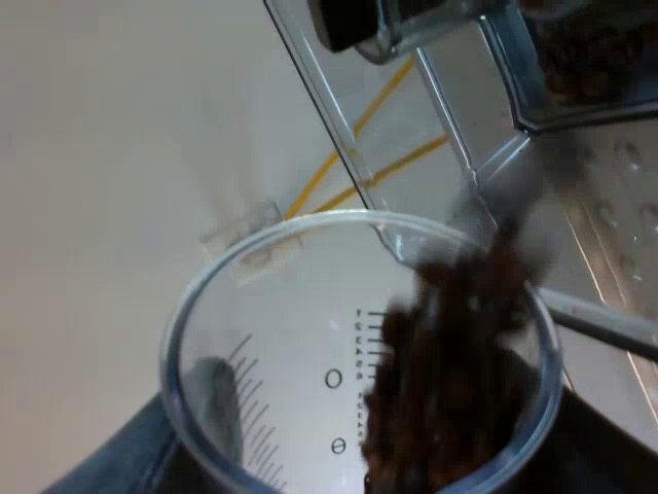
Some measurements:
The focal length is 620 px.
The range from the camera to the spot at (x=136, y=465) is eight centimetres.
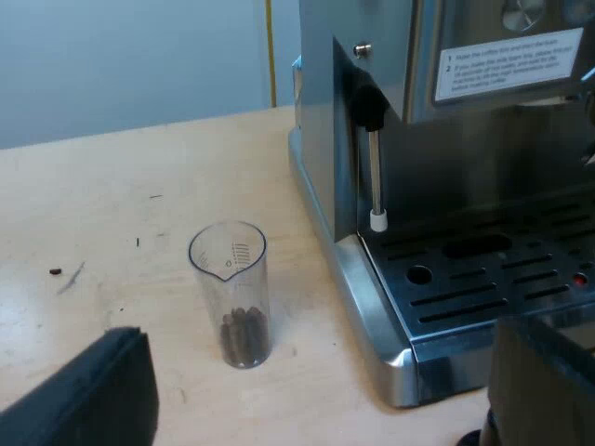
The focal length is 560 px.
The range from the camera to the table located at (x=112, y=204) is fifty-eight centimetres.
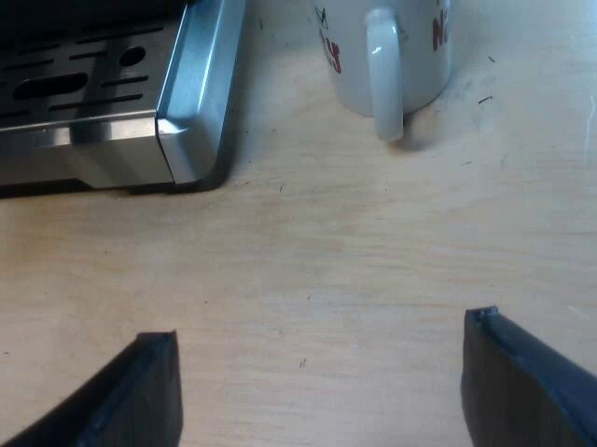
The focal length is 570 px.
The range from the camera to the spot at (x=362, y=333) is thirty centimetres.
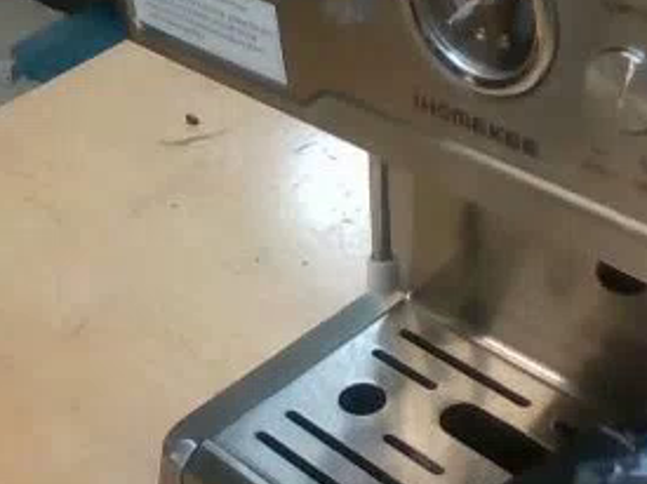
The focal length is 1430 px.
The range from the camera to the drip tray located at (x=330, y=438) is fifty-four centimetres.
